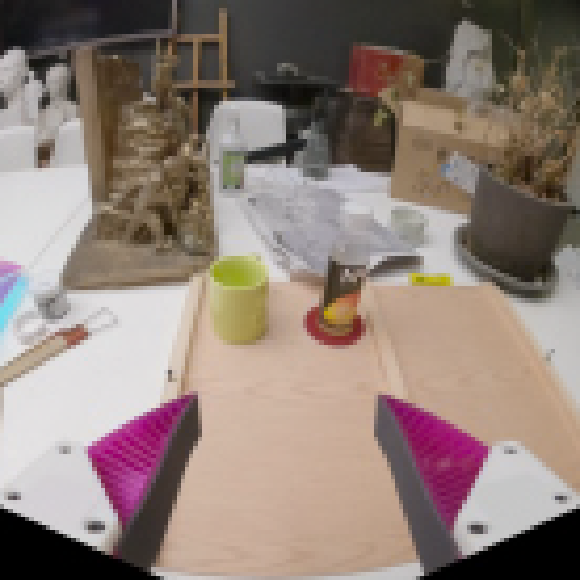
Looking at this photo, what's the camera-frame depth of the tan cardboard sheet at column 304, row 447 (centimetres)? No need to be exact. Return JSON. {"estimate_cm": 38}
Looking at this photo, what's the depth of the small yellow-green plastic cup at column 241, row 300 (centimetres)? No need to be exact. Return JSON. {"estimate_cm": 46}
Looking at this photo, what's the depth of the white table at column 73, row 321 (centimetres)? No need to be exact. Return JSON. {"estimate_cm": 50}
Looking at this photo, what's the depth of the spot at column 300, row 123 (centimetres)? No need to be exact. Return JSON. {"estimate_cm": 199}
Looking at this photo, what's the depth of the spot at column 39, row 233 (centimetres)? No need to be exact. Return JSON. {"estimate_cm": 69}
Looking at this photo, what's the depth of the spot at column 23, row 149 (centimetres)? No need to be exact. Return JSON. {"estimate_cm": 136}
